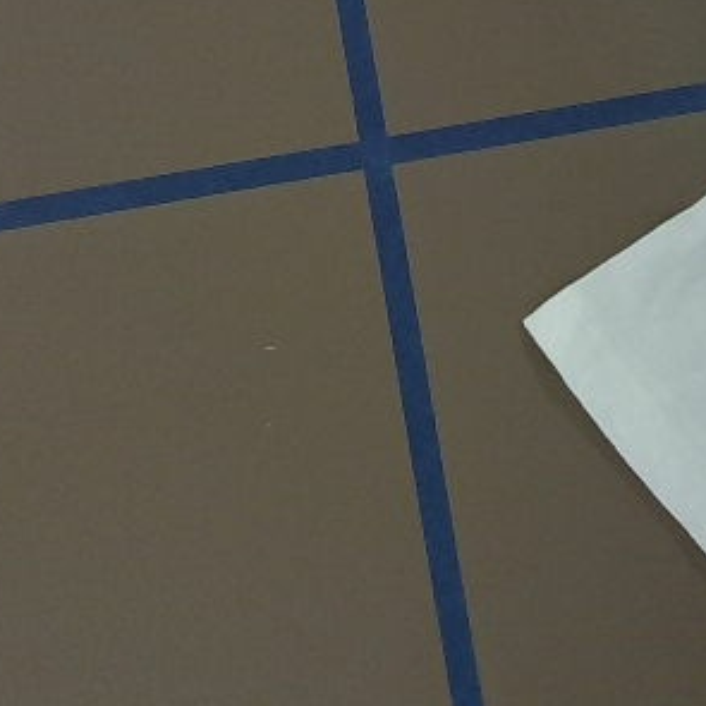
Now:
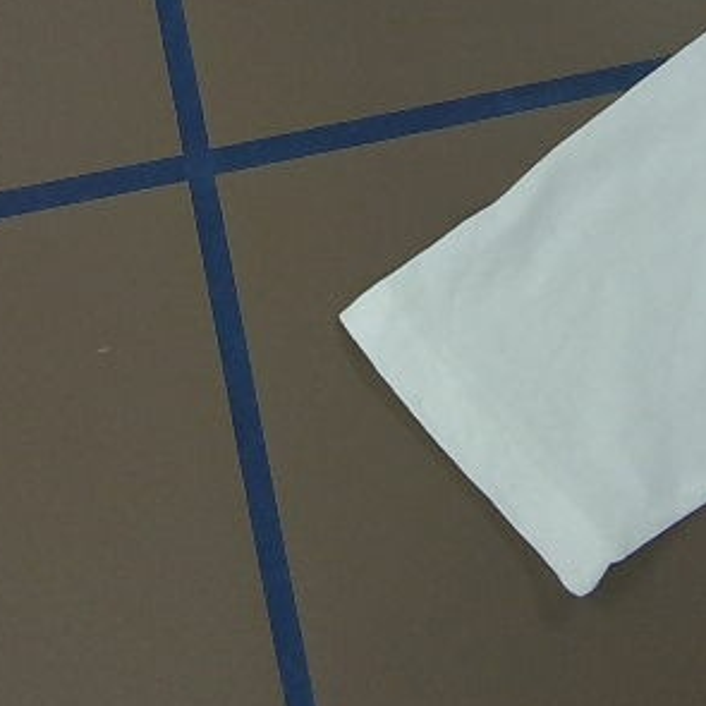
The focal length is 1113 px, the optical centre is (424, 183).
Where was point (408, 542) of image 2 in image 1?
[593, 568]
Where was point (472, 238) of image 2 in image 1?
[669, 242]
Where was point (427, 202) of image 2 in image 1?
[619, 201]
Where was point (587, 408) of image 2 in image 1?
out of view
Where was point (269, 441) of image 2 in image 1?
[446, 453]
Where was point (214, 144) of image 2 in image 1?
[391, 132]
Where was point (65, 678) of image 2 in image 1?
[225, 697]
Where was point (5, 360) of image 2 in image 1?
[168, 353]
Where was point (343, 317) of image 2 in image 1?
[528, 322]
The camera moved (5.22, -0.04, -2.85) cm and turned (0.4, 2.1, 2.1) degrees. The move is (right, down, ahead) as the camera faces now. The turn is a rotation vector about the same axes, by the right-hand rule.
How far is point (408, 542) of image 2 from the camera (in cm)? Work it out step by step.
Match in image 1: (593, 568)
Lens distortion: small
Without the rotation = (593, 568) rotated by (-0.4, -2.1, -2.1) degrees = (566, 569)
Parallax in x = 566 − 408 = 158 px
Pixels from centre = 566 − 424 = 142 px
Depth = (focal length × move right − pixels from centre × move ahead) / parallax = (1113 × 5.22 − 142 × (-2.85)) / 158 = (5809.86 − (-404.7)) / 158 = 6214.56 / 158 = 39.3 cm
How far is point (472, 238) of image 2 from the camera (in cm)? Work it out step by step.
Match in image 1: (669, 242)
Lens distortion: small
Without the rotation = (669, 242) rotated by (-0.4, -2.1, -2.1) degrees = (629, 241)
Parallax in x = 629 − 472 = 157 px
Pixels from centre = 629 − 424 = 205 px
Depth = (focal length × move right − pixels from centre × move ahead) / parallax = (1113 × 5.22 − 205 × (-2.85)) / 157 = (5809.86 − (-584.25)) / 157 = 6394.11 / 157 = 40.7 cm
